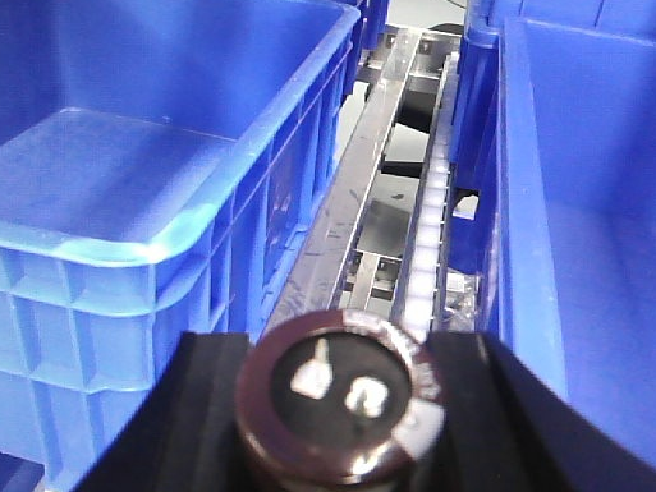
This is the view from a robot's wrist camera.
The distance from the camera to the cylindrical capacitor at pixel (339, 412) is 8.7 cm.
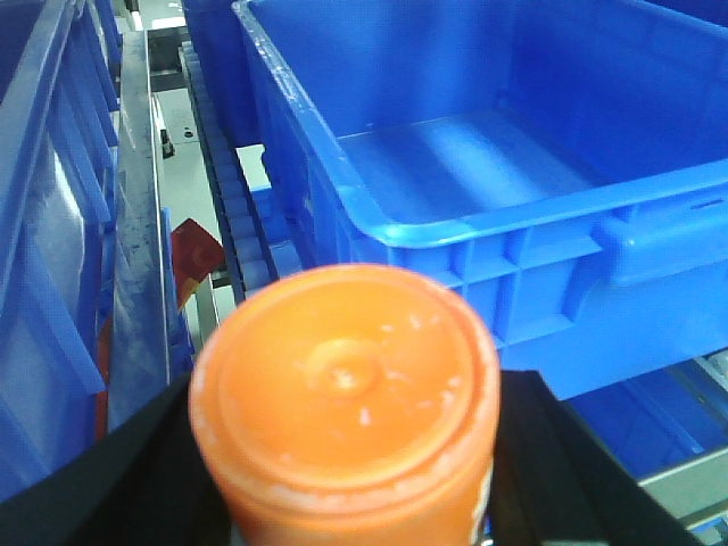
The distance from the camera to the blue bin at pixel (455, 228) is 22.3 cm.
